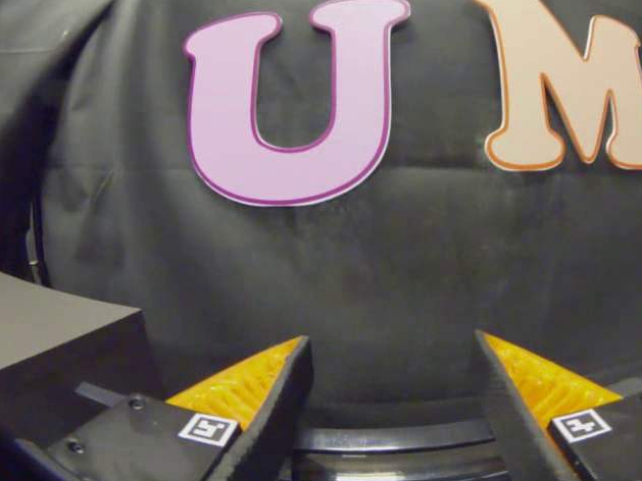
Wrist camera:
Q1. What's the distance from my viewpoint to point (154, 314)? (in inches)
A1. 19.2

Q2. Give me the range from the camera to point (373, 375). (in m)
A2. 0.427

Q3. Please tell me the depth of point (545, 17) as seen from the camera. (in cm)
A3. 27.4

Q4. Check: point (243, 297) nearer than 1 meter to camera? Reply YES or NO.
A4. YES

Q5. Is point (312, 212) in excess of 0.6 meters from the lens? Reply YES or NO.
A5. NO

